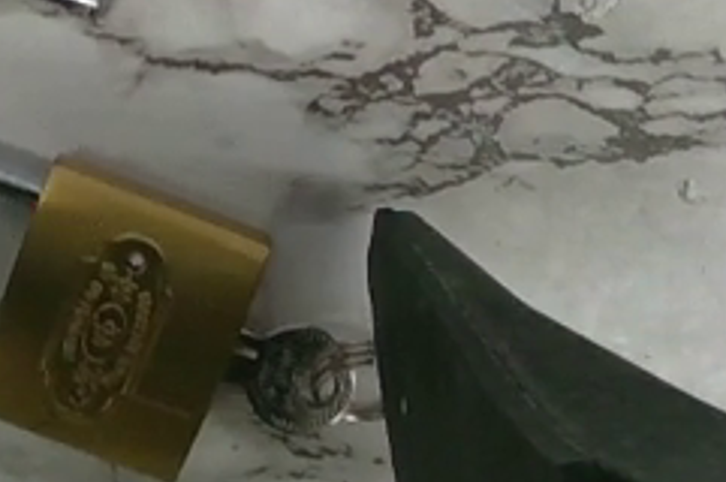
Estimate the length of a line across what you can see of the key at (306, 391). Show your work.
Actual span ≈ 1.6 cm
Edges: (298, 330), (313, 434)
Span in the image = √((313 − 298)² + (434 − 330)²) = 105 px
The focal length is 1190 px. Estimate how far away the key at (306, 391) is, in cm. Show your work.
Depth = focal length × actual span ÷ span in the image = 1190 × 1.6 ÷ 105 = 18.1 cm
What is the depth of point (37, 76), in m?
0.162
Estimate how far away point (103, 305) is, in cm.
15.3
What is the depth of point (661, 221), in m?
0.162
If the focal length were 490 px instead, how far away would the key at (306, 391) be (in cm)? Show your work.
Depth = focal length × actual span ÷ span in the image = 490 × 1.6 ÷ 105 = 7.5 cm
